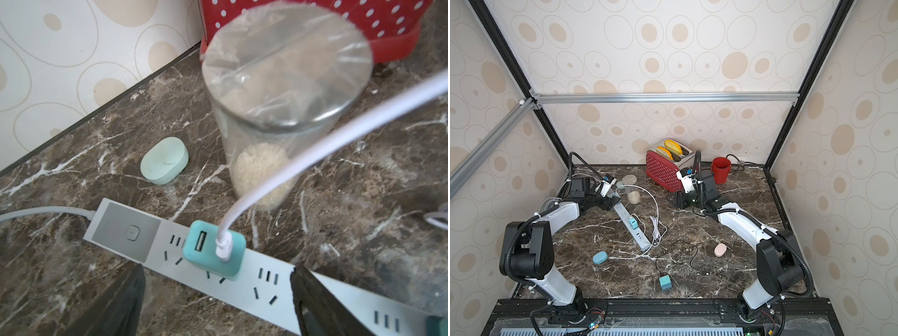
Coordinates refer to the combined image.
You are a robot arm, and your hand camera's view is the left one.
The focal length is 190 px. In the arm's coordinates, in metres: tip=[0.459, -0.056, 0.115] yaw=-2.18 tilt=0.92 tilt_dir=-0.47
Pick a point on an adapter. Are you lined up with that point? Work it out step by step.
Adapter: pixel (211, 249)
Where the gripper would land if it went straight down: (225, 271)
Offset right in the picture ≈ -0.009 m
Offset up in the picture ≈ 0.012 m
Picture right, in the arm's axes = (cos(yaw), sin(yaw)) = (cos(-2.18), sin(-2.18)) = (-0.572, -0.820)
Picture up, in the arm's axes = (-sin(yaw), cos(yaw)) = (0.820, -0.572)
Move = offset right × picture right + offset up × picture up = -0.009 × (-0.572, -0.820) + 0.012 × (0.820, -0.572) = (0.015, 0.001) m
Target = tip + move = (0.459, -0.056) + (0.015, 0.001) = (0.474, -0.055) m
Length of the move = √(0.015² + 0.001²) = 0.015 m
Lined up (within 0.02 m)? 0.015 < 0.02, so yes
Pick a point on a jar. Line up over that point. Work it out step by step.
Jar: pixel (270, 117)
Where the gripper would land if it went straight down: (225, 271)
Offset right in the picture ≈ 0.028 m
Offset up in the picture ≈ 0.050 m
Picture right, in the arm's axes = (cos(yaw), sin(yaw)) = (cos(-2.18), sin(-2.18)) = (-0.572, -0.820)
Picture up, in the arm's axes = (-sin(yaw), cos(yaw)) = (0.820, -0.572)
Move = offset right × picture right + offset up × picture up = 0.028 × (-0.572, -0.820) + 0.050 × (0.820, -0.572) = (0.025, -0.052) m
Target = tip + move = (0.459, -0.056) + (0.025, -0.052) = (0.484, -0.108) m
Length of the move = √(0.025² + (-0.052)²) = 0.058 m
Lined up to begin with (within 0.02 m)? 0.058 ≥ 0.02, so no
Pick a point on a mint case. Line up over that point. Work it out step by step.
Mint case: pixel (165, 160)
Where the gripper would land if it went straight down: (225, 271)
Offset right in the picture ≈ -0.076 m
Offset up in the picture ≈ 0.107 m
Picture right, in the arm's axes = (cos(yaw), sin(yaw)) = (cos(-2.18), sin(-2.18)) = (-0.572, -0.820)
Picture up, in the arm's axes = (-sin(yaw), cos(yaw)) = (0.820, -0.572)
Move = offset right × picture right + offset up × picture up = -0.076 × (-0.572, -0.820) + 0.107 × (0.820, -0.572) = (0.131, 0.001) m
Target = tip + move = (0.459, -0.056) + (0.131, 0.001) = (0.590, -0.055) m
Length of the move = √(0.131² + 0.001²) = 0.131 m
Lined up to begin with (within 0.02 m)? 0.131 ≥ 0.02, so no
